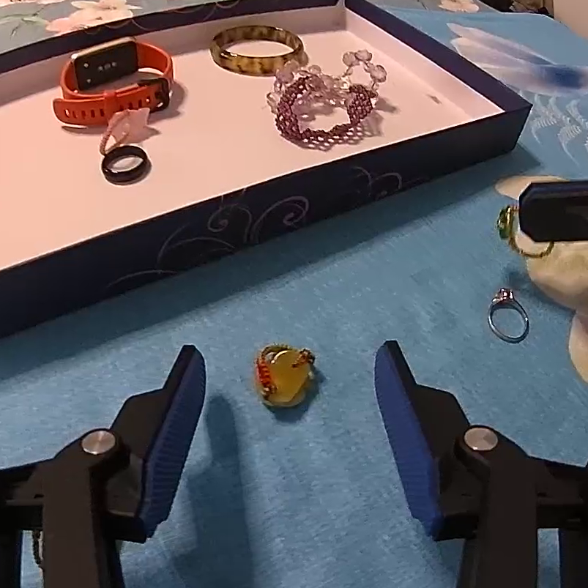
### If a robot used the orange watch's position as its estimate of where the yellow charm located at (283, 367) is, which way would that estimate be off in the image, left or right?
left

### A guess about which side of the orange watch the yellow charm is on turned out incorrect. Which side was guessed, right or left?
left

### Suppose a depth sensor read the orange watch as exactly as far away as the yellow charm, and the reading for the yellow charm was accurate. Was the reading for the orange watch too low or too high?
too low

